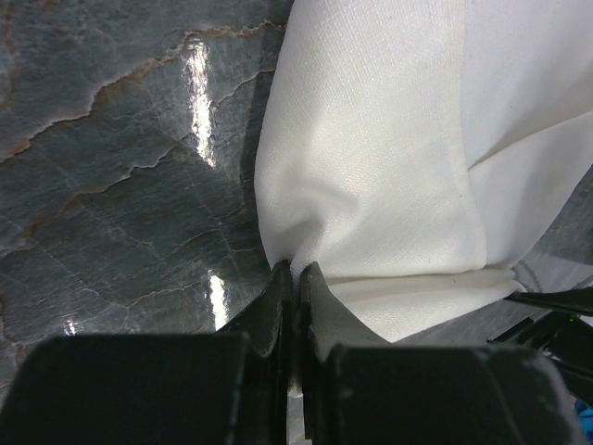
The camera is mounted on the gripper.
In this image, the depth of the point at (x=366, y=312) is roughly 17.2cm.
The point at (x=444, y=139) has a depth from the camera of 17.0cm.
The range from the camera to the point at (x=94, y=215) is 10.5cm.
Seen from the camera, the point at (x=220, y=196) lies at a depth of 12.5cm.
